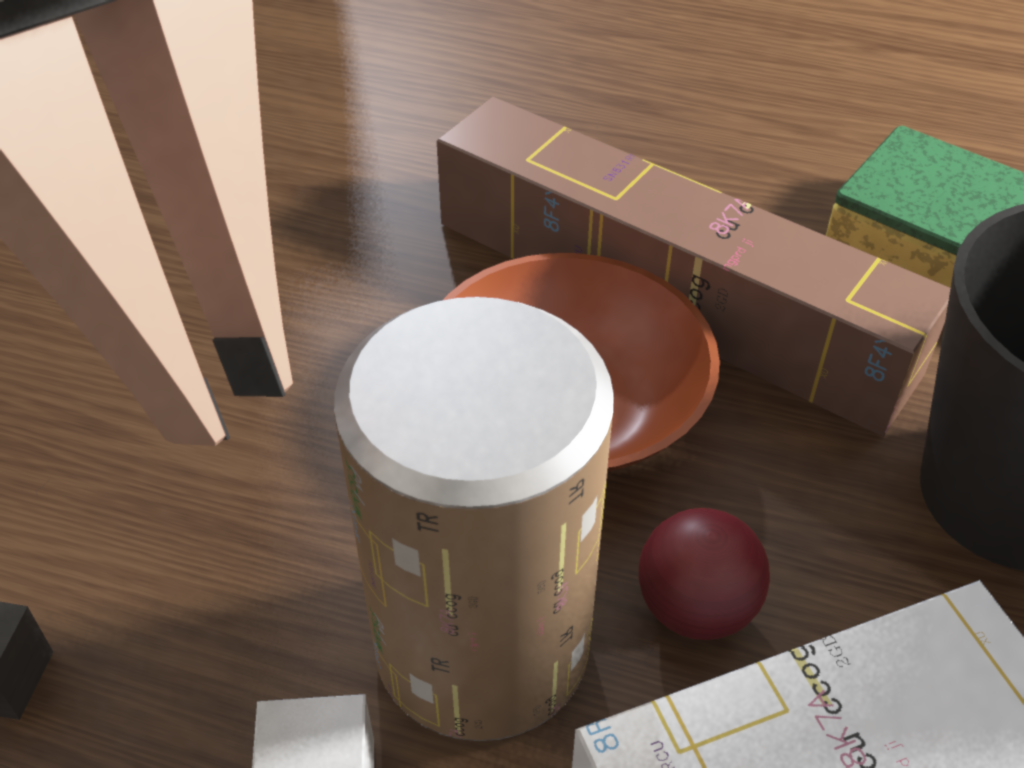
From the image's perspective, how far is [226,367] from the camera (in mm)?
273

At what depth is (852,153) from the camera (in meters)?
0.537

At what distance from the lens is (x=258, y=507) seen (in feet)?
1.322

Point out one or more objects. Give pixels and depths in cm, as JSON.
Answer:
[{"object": "can", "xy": [477, 508], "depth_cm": 25.8}, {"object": "box", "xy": [707, 249], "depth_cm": 42.5}]

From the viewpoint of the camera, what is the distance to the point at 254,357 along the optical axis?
267 millimetres

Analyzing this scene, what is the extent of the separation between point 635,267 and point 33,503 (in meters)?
0.230

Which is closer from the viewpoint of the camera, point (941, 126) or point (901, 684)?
point (901, 684)

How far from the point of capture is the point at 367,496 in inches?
10.73

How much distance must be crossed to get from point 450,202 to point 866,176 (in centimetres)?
17.0

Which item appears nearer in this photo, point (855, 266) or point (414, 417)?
point (414, 417)

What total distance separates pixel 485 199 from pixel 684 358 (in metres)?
0.109

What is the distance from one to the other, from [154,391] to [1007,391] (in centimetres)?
22.8

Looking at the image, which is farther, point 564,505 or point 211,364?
point 211,364

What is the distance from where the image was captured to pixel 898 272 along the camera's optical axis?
1.368 ft

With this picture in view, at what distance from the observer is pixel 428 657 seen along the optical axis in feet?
1.021

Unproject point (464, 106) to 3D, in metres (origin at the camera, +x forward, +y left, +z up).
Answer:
(0.562, 0.023, 0.132)

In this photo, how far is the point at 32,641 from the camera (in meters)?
0.351

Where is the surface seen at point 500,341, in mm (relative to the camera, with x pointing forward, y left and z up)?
(286, 3, 10)
